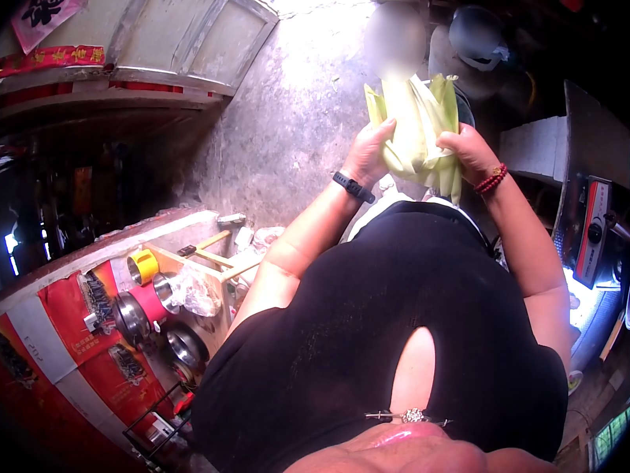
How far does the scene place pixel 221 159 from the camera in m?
1.557

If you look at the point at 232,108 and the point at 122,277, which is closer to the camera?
the point at 122,277

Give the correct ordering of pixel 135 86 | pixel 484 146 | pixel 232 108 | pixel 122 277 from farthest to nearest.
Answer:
pixel 232 108 → pixel 122 277 → pixel 135 86 → pixel 484 146

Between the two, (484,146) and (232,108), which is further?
(232,108)

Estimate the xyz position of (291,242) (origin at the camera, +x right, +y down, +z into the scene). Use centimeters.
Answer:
(-3.5, 0.9, 35.7)

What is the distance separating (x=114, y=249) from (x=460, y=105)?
174.7 cm

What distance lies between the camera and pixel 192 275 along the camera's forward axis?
898 millimetres

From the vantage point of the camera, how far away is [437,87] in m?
0.275

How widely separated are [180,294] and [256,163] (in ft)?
3.070

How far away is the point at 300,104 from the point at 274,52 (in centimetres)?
42.1

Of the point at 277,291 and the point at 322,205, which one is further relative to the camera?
the point at 322,205

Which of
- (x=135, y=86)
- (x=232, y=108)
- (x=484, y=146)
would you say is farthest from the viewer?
(x=232, y=108)

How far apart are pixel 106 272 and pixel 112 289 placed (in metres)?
0.103

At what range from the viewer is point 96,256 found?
85.0 cm

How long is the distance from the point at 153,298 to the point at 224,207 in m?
0.877

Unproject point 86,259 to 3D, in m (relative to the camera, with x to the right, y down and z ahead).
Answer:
(-1.166, 0.114, 0.806)

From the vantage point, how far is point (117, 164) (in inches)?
75.51

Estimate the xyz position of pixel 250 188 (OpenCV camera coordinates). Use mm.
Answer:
(-425, -318, 1535)

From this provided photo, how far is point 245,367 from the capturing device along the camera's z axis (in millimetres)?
180

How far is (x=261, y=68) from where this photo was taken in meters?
1.224

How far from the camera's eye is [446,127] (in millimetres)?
290

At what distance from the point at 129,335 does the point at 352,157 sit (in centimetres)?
115.2

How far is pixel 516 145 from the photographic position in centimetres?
66.2
